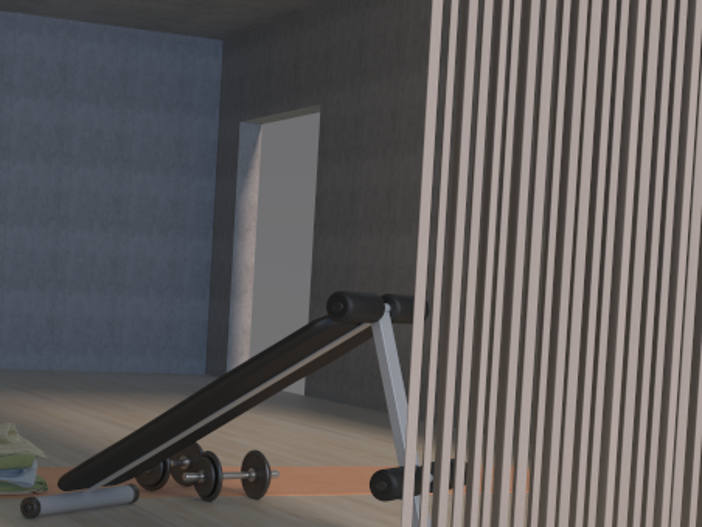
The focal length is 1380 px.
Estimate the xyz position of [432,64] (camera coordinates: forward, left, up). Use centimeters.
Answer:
(215, -12, 30)

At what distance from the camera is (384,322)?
12.4ft

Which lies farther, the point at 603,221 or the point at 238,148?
the point at 238,148

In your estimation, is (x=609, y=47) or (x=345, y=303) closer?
(x=609, y=47)

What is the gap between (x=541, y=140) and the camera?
2246 mm

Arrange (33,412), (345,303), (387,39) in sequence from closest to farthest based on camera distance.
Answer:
(345,303)
(33,412)
(387,39)

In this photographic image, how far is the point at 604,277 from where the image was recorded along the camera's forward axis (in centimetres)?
231

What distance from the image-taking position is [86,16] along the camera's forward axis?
35.0 feet

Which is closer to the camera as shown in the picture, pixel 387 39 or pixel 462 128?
pixel 462 128

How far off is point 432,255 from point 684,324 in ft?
19.5

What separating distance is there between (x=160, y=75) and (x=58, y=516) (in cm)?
742

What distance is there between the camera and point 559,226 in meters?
2.30

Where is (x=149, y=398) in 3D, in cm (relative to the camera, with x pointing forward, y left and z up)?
(868, 128, -86)

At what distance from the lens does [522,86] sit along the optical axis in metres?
2.26

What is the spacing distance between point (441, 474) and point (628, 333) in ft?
1.40

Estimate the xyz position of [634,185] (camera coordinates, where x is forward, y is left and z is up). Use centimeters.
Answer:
(239, -48, 13)

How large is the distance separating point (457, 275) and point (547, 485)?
1.28 ft

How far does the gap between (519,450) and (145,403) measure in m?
6.30

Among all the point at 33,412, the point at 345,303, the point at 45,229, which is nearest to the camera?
the point at 345,303

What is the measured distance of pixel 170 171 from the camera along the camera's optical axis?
1125 centimetres

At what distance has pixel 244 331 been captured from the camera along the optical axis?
11078 mm

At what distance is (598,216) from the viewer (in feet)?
7.54

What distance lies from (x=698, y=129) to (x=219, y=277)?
9000 mm
